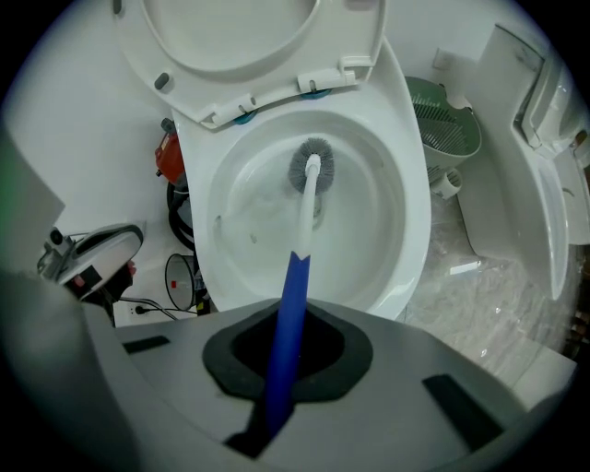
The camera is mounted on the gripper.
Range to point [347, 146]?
That's 22.6 cm.
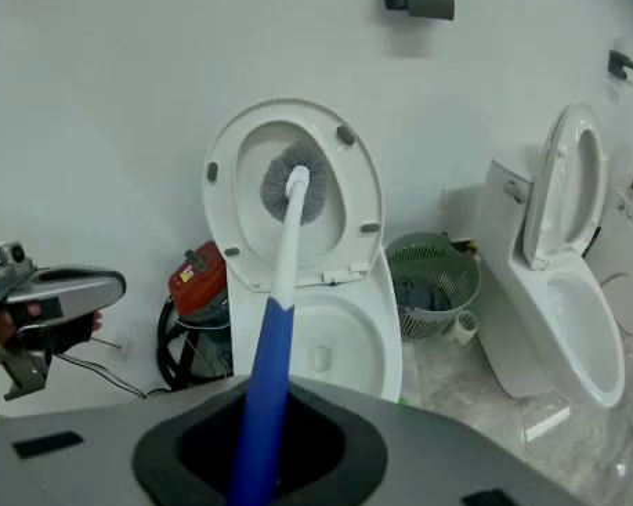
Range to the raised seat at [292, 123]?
That's 34.8 cm.
